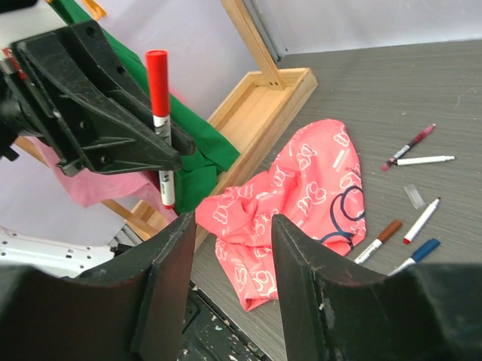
> In which lateral direction, left or right, does the pink patterned cloth @ x=301, y=203 sit relative to the gripper?
Right
> Project the fingertip-to-pink patterned cloth @ x=301, y=203 vector onto the approach axis: how long is it?
21 centimeters
